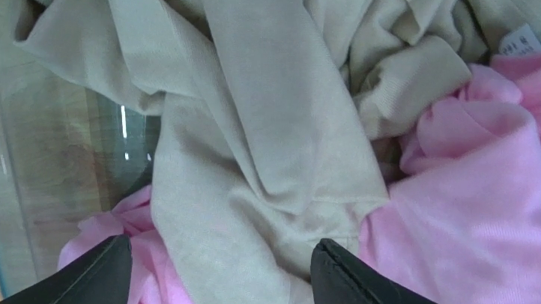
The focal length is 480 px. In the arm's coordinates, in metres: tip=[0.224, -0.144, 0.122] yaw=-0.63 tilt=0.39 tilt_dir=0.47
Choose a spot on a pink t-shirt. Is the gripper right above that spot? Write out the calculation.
Pink t-shirt: at (525, 201)
Where the gripper would land: (193, 157)
Offset right in the picture ≈ 0.119 m
Offset up in the picture ≈ -0.006 m
Picture right, in the arm's axes = (cos(yaw), sin(yaw)) = (cos(-0.63), sin(-0.63)) = (0.808, -0.589)
Picture up, in the arm's axes = (-sin(yaw), cos(yaw)) = (0.589, 0.808)
Move = offset right × picture right + offset up × picture up = 0.119 × (0.808, -0.589) + (-0.006) × (0.589, 0.808) = (0.093, -0.075) m
New position = tip + move = (0.224, -0.144) + (0.093, -0.075) = (0.317, -0.219) m
Distance to move = √(0.093² + (-0.075)²) = 0.119 m
Lined up (within 0.02 m)? 0.119 ≥ 0.02, so no
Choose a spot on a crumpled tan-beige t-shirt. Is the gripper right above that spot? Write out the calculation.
Crumpled tan-beige t-shirt: at (264, 89)
Where the gripper would land: (193, 157)
Offset right in the picture ≈ 0.025 m
Offset up in the picture ≈ 0.034 m
Picture right, in the arm's axes = (cos(yaw), sin(yaw)) = (cos(-0.63), sin(-0.63)) = (0.808, -0.589)
Picture up, in the arm's axes = (-sin(yaw), cos(yaw)) = (0.589, 0.808)
Move = offset right × picture right + offset up × picture up = 0.025 × (0.808, -0.589) + 0.034 × (0.589, 0.808) = (0.040, 0.013) m
New position = tip + move = (0.224, -0.144) + (0.040, 0.013) = (0.264, -0.131) m
Distance to move = √(0.040² + 0.013²) = 0.042 m
Lined up (within 0.02 m)? 0.042 ≥ 0.02, so no
